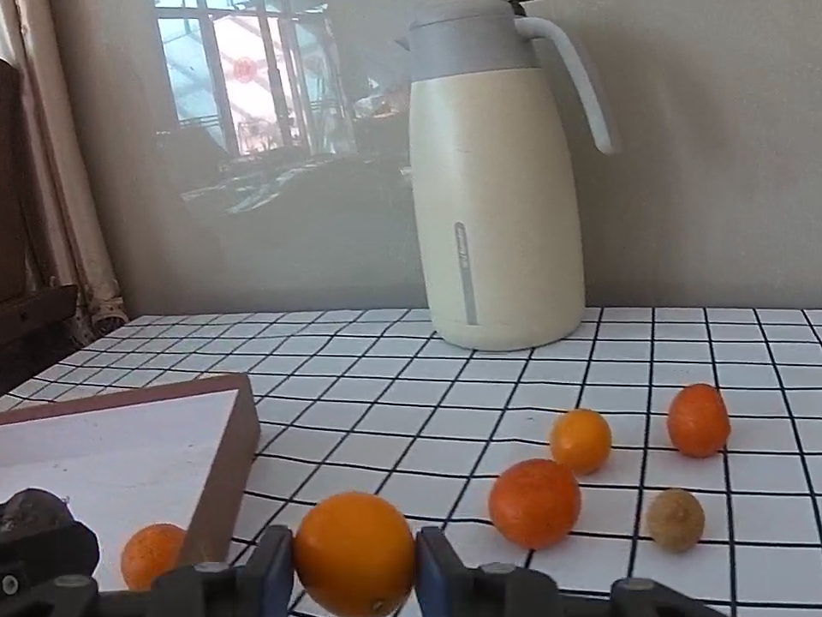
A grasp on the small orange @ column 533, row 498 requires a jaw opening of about 0.040 m.
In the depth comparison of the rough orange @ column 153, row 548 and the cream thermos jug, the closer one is the rough orange.
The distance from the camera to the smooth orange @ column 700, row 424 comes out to 0.295 m.
